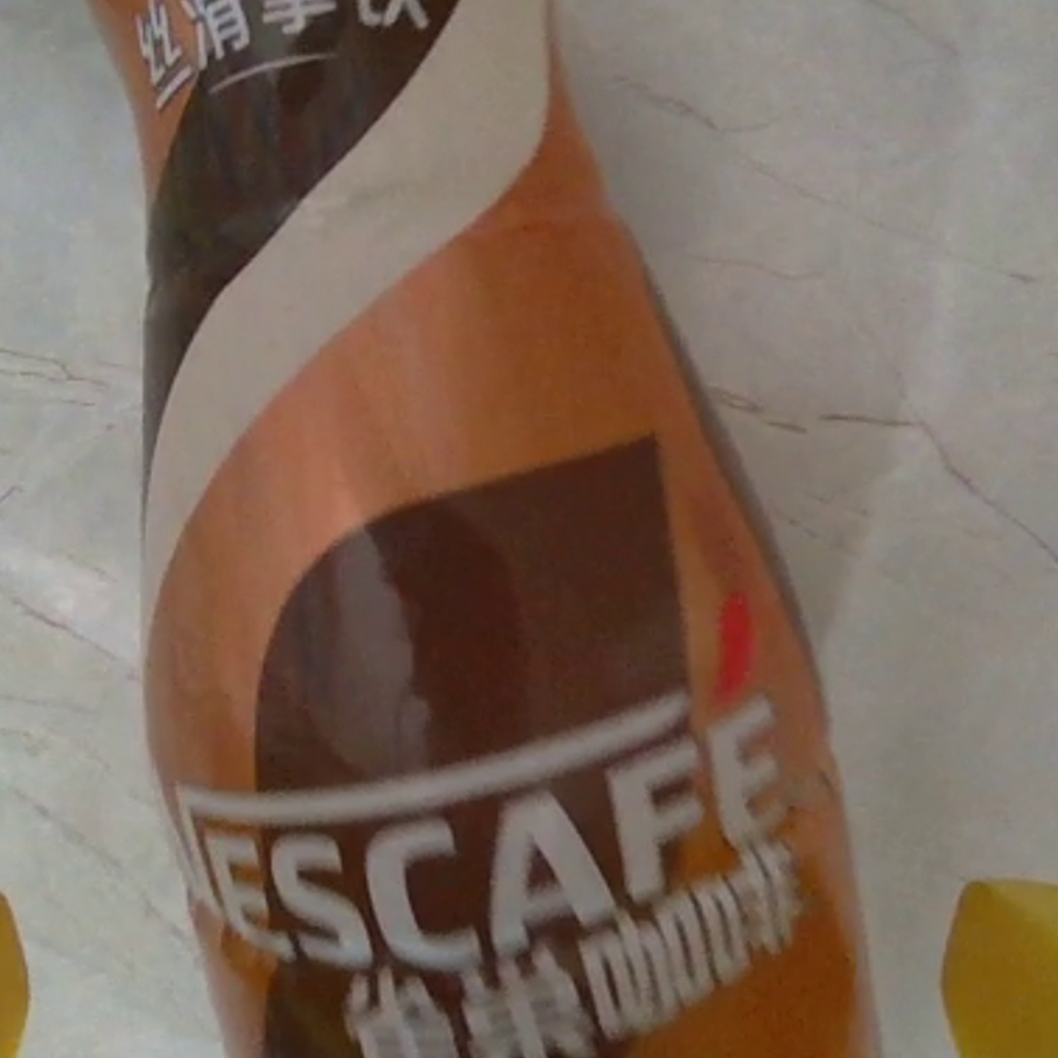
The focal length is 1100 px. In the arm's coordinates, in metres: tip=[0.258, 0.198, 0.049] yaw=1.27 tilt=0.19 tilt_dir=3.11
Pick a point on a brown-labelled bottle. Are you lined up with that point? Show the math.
Brown-labelled bottle: at (452, 698)
Going straight down, the gripper lands at: (480, 944)
Offset right in the picture ≈ -0.001 m
Offset up in the picture ≈ 0.030 m
Picture right, in the arm's axes = (cos(yaw), sin(yaw)) = (cos(1.27), sin(1.27)) = (0.296, 0.955)
Picture up, in the arm's axes = (-sin(yaw), cos(yaw)) = (-0.955, 0.296)
Move = offset right * picture right + offset up * picture up = -0.001 * (0.296, 0.955) + 0.030 * (-0.955, 0.296) = (-0.029, 0.008) m
Goal = tip + move = (0.258, 0.198) + (-0.029, 0.008) = (0.229, 0.206) m
Length of the move = sqrt((-0.029)^2 + 0.008^2) = 0.030 m
Lined up (within 0.02 m)? 0.030 >= 0.02, so no
